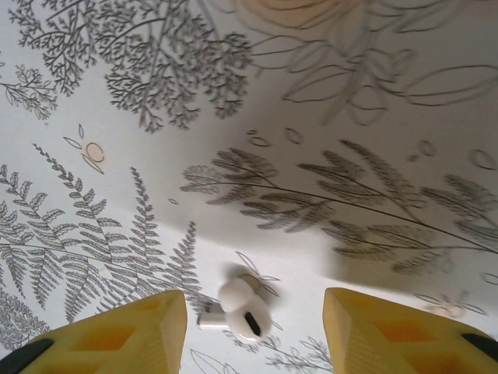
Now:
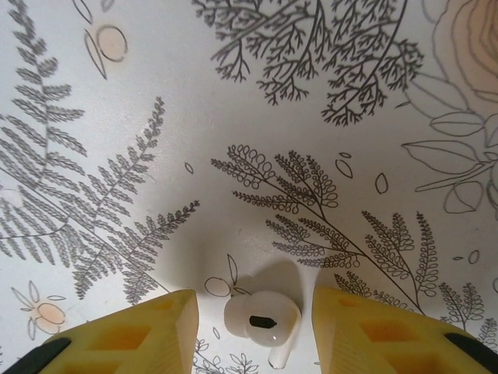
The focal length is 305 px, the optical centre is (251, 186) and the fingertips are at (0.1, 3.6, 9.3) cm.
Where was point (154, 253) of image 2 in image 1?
[194, 275]
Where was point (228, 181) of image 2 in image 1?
[199, 197]
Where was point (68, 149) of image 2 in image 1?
[111, 227]
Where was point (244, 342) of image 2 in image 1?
[301, 324]
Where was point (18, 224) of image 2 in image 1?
[117, 291]
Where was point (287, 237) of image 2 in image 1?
[263, 216]
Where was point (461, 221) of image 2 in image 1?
[383, 124]
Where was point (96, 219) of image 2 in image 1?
[149, 266]
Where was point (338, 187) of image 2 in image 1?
[266, 158]
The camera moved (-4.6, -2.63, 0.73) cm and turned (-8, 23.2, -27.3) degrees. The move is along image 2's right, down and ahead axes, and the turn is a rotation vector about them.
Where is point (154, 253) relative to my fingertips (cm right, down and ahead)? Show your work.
In image 1: (194, 275)
Lens distortion: small
Without the rotation = (194, 275) rotated by (8, -23.2, 27.3) degrees = (22, 170)
Parallax in x = 22 - 154 = -132 px
Pixels from centre = 22 - 251 = -229 px
Depth = (focal length * move right - pixels from centre * move ahead) / parallax = (305 * (-4.6) - (-229) * 0.73) / (-132) = (-1403 - (-167.17)) / (-132) = -1235.83 / (-132) = 9.4 cm
Right of the camera = (x - centre x) * depth / focal length = (154 - 251) * 9.4 / 305 = -3.0 cm
Down from the camera = (y - centre y) * depth / focal length = (253 - 186) * 9.4 / 305 = 2.1 cm
Offset = (right, down, depth) - fingertips = (-3.0, 2.1, 9.4) - (0.1, 3.6, 9.3) = (-3.1, -1.5, 0.1) cm
Between the fingers? maybe
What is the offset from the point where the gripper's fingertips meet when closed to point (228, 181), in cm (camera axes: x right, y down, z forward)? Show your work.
In image 1: (199, 197)
Lens distortion: small
Without the rotation = (199, 197) rotated by (8, -23.2, 27.3) degrees = (70, 91)
Parallax in x = 70 - 228 = -158 px
Pixels from centre = 70 - 251 = -181 px
Depth = (focal length * move right - pixels from centre * move ahead) / parallax = (305 * (-4.6) - (-181) * 0.73) / (-158) = (-1403 - (-132.13)) / (-158) = -1270.87 / (-158) = 8.0 cm
Right of the camera = (x - centre x) * depth / focal length = (228 - 251) * 8.0 / 305 = -0.6 cm
Down from the camera = (y - centre y) * depth / focal length = (181 - 186) * 8.0 / 305 = -0.1 cm
Offset = (right, down, depth) - fingertips = (-0.6, -0.1, 8.0) - (0.1, 3.6, 9.3) = (-0.7, -3.7, -1.3) cm
Between the fingers? no
